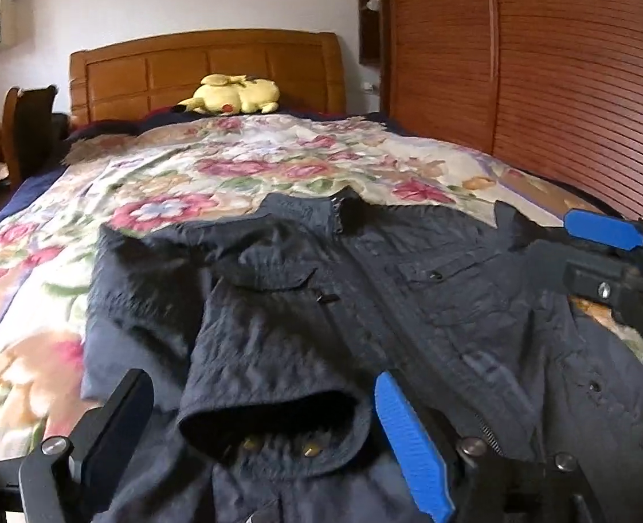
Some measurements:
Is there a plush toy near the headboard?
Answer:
Yes, there is.
How far is the folded-in sleeve cuff at x=272, y=416 from me, looking through this camera?
Answer:
0.7 ft
Straight-line distance, the folded-in sleeve cuff at x=272, y=416 to the point at x=325, y=23?
Answer:
6.6 ft
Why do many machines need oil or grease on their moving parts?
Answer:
Lubrication reduces friction and wear between parts that rub against each other.
Which of these two is further from the camera: the point at x=455, y=132, the point at x=271, y=39?
Answer:
The point at x=271, y=39
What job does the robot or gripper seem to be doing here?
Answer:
It seems to be folding a jacket laid out on a bed.
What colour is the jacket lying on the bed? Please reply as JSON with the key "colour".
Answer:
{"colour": "dark grey"}
